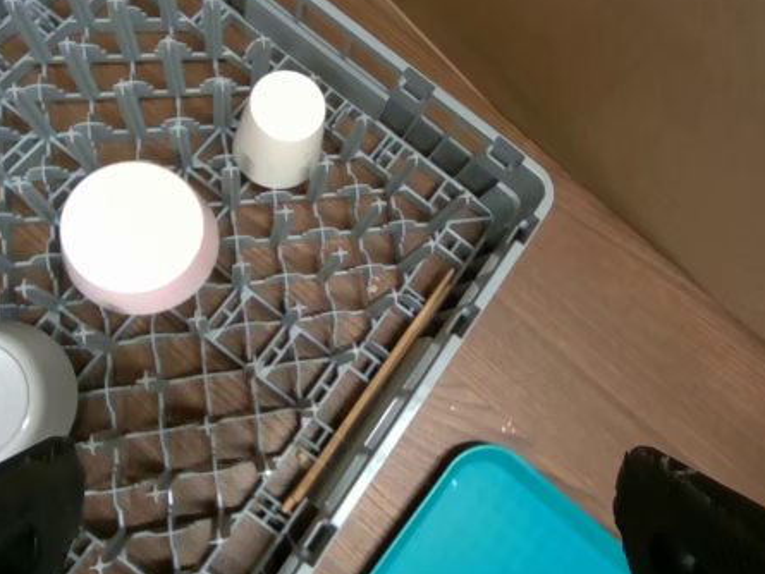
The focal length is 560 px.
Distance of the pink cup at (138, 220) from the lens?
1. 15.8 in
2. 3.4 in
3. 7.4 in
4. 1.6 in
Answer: 1.
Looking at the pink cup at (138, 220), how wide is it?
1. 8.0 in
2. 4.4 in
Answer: 2.
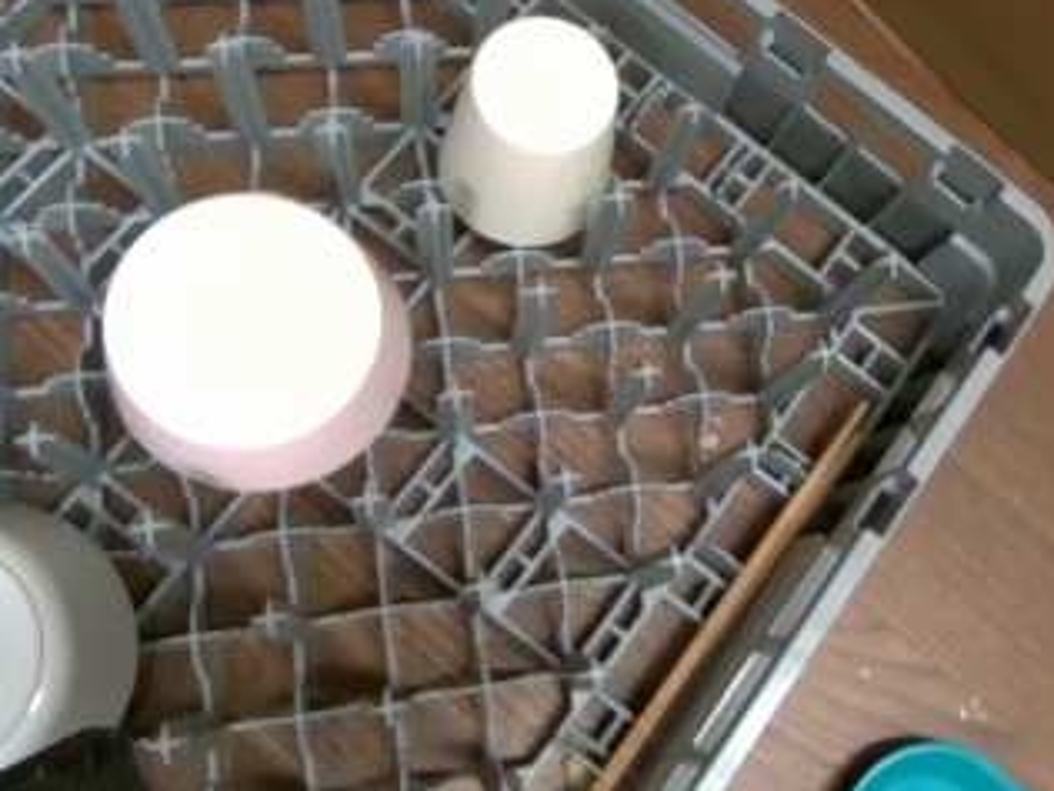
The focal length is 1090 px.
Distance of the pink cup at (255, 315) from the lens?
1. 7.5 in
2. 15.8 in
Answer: 2.
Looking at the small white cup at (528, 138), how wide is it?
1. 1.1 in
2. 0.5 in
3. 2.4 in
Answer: 3.
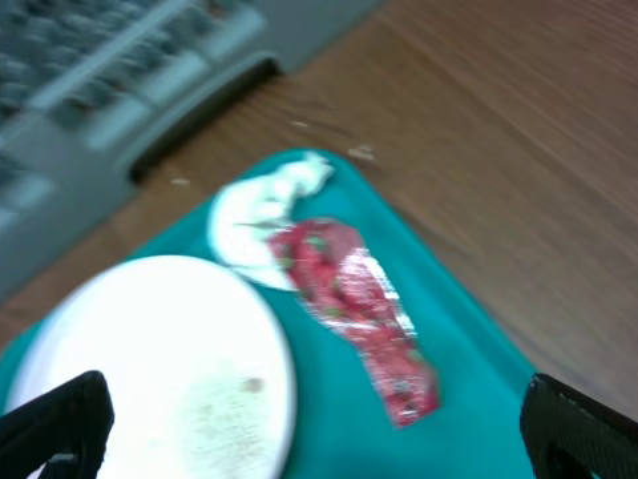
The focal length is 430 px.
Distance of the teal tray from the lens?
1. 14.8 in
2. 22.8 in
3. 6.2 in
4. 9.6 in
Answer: 4.
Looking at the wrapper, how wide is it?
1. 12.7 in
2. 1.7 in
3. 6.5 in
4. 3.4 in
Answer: 2.
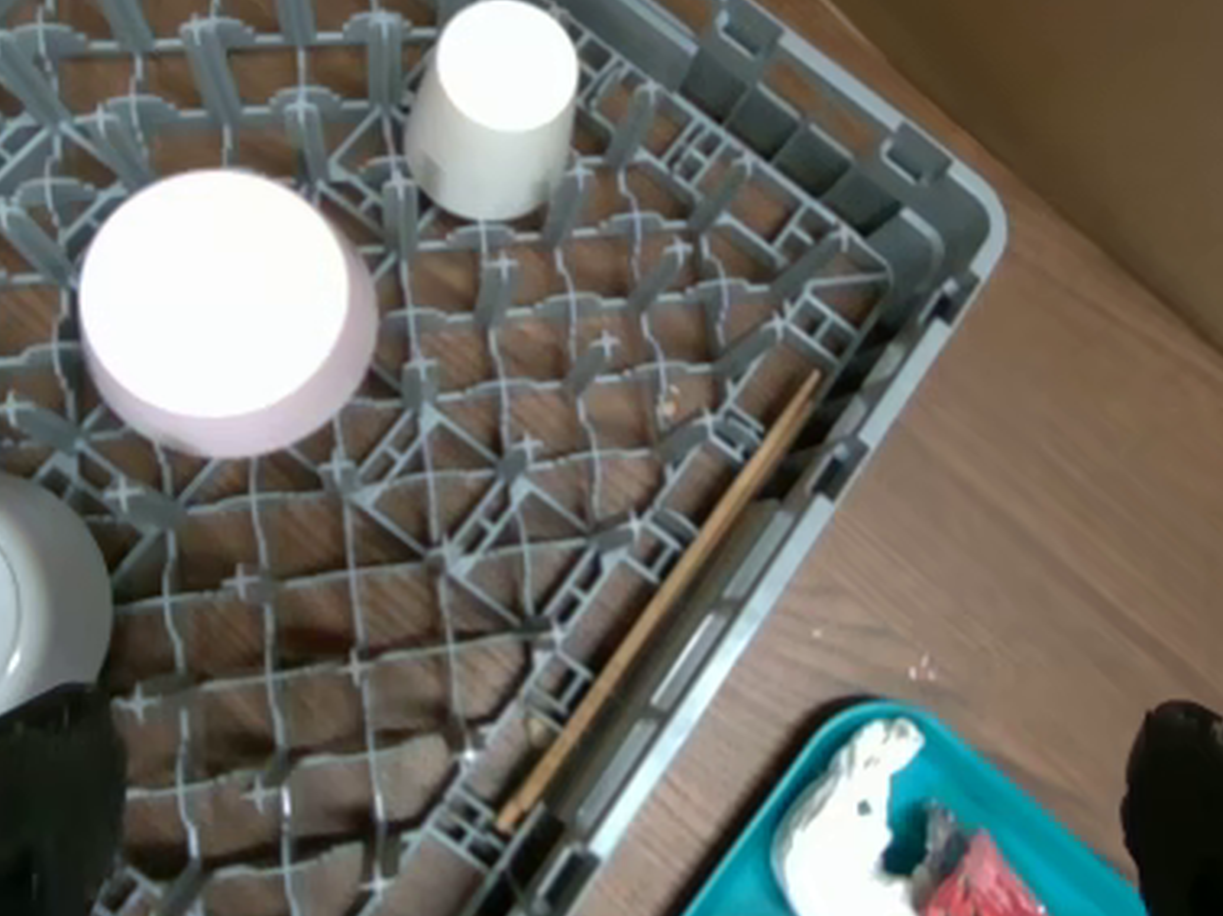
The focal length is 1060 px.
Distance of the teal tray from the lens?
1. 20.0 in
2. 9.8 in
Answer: 1.
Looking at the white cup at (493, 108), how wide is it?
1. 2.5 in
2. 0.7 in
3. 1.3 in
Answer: 1.
